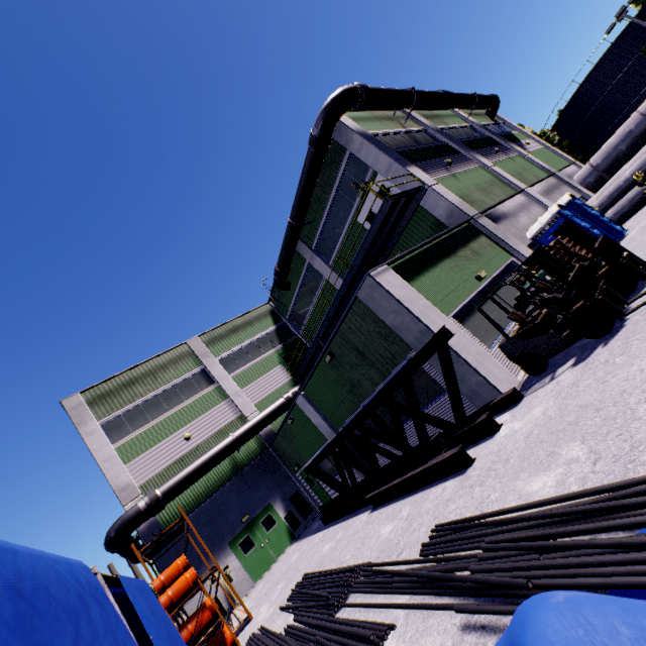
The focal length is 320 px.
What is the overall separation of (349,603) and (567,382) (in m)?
5.96

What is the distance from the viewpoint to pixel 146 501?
16.6 metres

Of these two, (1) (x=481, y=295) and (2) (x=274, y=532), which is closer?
(1) (x=481, y=295)

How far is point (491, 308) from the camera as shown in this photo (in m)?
11.2

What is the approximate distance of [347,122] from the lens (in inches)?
674

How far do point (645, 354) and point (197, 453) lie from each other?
21.1 metres

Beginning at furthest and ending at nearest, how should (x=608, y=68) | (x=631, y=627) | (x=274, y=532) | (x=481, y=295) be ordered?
(x=608, y=68) > (x=274, y=532) > (x=481, y=295) > (x=631, y=627)

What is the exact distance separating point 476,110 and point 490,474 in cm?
3623

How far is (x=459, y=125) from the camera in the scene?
2525 cm

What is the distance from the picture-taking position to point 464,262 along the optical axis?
12289 mm

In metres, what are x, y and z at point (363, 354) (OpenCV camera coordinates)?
(1.47, 1.14, 11.58)

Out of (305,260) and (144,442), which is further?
(305,260)

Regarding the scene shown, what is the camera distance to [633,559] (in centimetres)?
239

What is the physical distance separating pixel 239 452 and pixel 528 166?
29077 millimetres

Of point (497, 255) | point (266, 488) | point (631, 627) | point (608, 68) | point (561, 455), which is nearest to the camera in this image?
point (631, 627)

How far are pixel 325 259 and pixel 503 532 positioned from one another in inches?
776

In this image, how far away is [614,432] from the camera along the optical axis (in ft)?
13.4

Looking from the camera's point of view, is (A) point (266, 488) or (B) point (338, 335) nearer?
(B) point (338, 335)

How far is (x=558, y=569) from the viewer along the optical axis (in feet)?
9.44

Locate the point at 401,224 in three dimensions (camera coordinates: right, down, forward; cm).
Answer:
(411, -517, 1698)

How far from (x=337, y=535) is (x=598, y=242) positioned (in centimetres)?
1187

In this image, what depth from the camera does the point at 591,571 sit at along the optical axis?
103 inches

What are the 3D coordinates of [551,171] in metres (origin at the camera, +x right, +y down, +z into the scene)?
(17.39, -11.55, 24.56)
